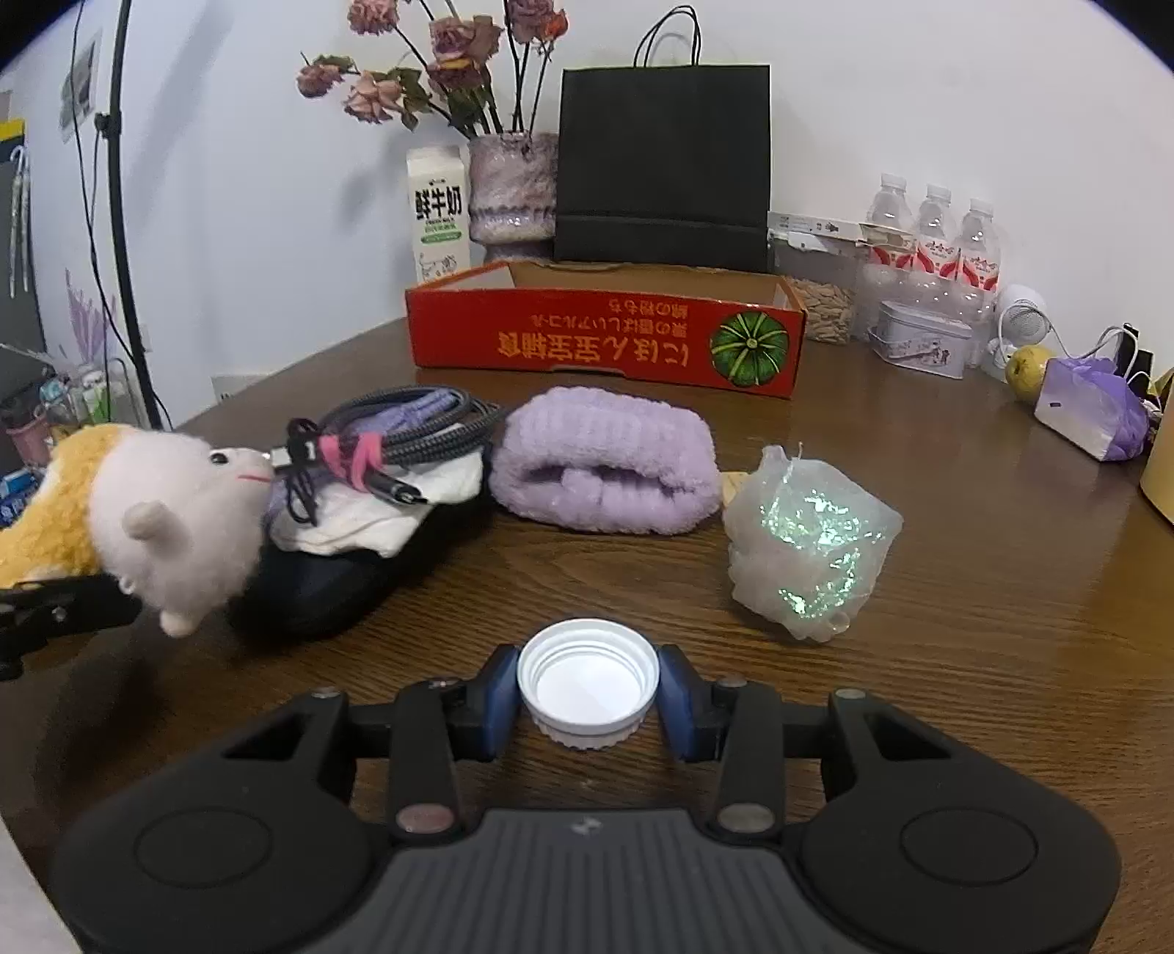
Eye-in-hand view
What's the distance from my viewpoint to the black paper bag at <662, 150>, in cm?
50.4 centimetres.

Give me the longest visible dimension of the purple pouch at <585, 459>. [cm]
9.5 centimetres.

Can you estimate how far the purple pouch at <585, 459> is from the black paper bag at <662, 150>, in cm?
49.0 centimetres.

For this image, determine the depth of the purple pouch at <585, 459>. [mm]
227 millimetres.

